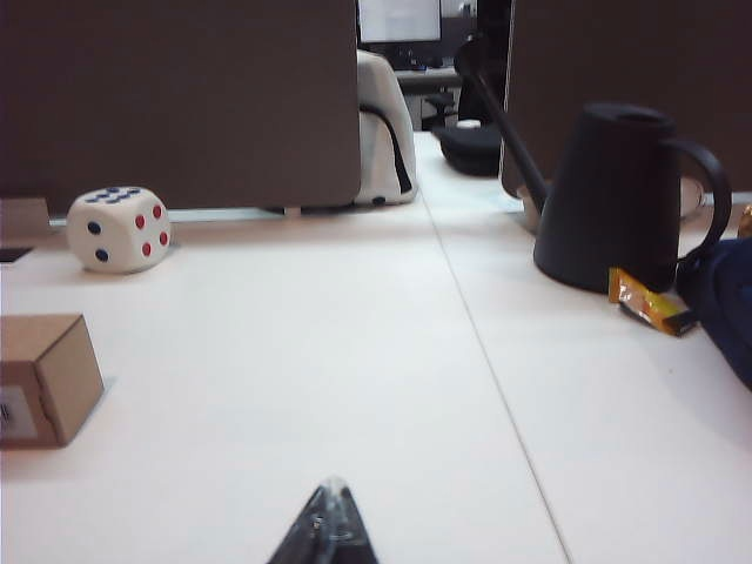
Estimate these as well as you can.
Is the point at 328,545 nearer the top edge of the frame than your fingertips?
No.
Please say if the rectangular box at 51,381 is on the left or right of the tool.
Left.
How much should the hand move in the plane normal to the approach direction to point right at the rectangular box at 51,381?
It's 203 millimeters left and 148 millimeters down.
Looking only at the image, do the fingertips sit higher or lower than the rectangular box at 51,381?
In the image, the fingertips appear lower than the rectangular box at 51,381.
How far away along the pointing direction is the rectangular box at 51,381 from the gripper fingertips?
Looks like 187 millimeters.
